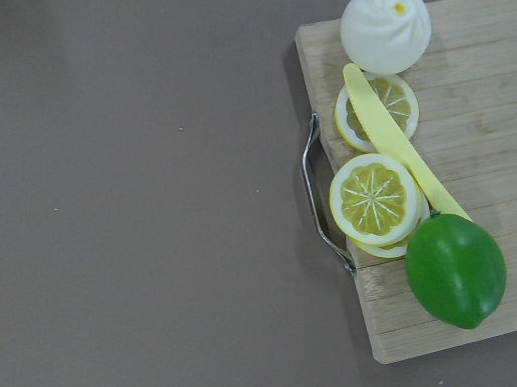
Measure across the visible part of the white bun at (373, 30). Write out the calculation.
Real size ≈ 5.8 cm
Edges: (341, 35), (430, 22)
Size in pixels = √((430 - 341)² + (35 - 22)²) = 90 px
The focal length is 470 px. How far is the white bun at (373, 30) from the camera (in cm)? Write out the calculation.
Depth = focal length · real size / size in pixels = 470 · 5.8 / 90 = 30.3 cm
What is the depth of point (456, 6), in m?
0.343
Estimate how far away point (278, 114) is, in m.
0.340
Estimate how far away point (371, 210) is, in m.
0.305
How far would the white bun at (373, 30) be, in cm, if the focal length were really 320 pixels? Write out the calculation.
Depth = focal length · real size / size in pixels = 320 · 5.8 / 90 = 20.6 cm
